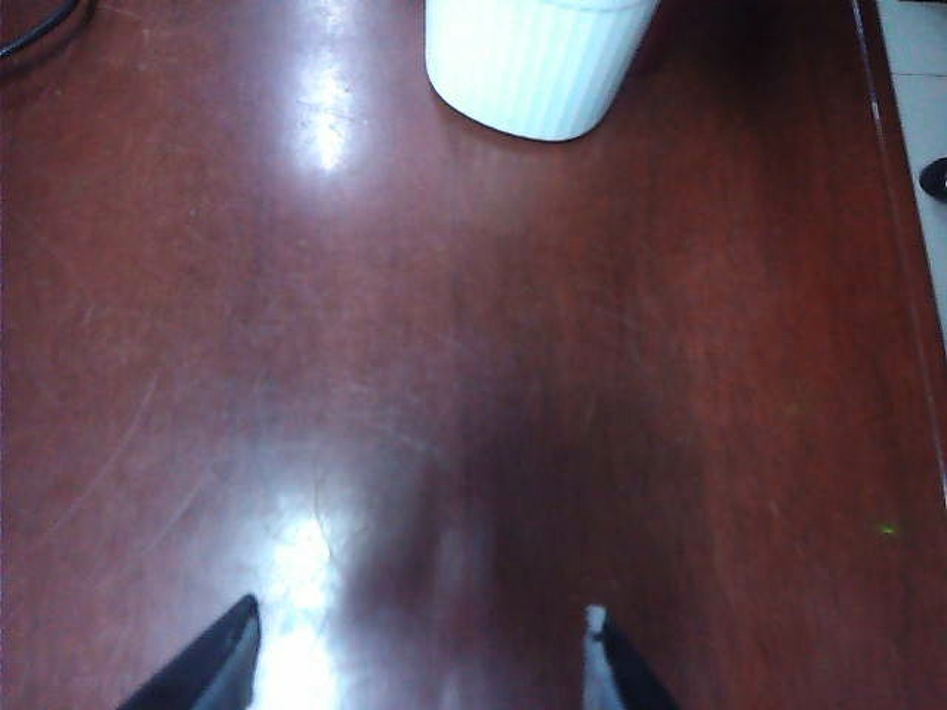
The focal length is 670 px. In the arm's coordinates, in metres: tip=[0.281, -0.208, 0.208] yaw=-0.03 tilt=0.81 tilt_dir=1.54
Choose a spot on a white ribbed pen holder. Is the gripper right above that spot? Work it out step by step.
White ribbed pen holder: pixel (530, 67)
Going straight down, the gripper lands at: (458, 591)
Gap right in the image ≈ 0.022 m
Gap up in the image ≈ 0.185 m
Image right, in the arm's axes = (cos(yaw), sin(yaw)) = (cos(-0.03), sin(-0.03)) = (1.000, -0.030)
Image up, in the arm's axes = (-sin(yaw), cos(yaw)) = (0.030, 1.000)
Move = gap right * image right + gap up * image up = 0.022 * (1.000, -0.030) + 0.185 * (0.030, 1.000) = (0.028, 0.184) m
Goal = tip + move = (0.281, -0.208) + (0.028, 0.184) = (0.309, -0.024) m
Distance to move = sqrt(0.028^2 + 0.184^2) = 0.186 m
Lined up (within 0.02 m)? 0.186 >= 0.02, so no
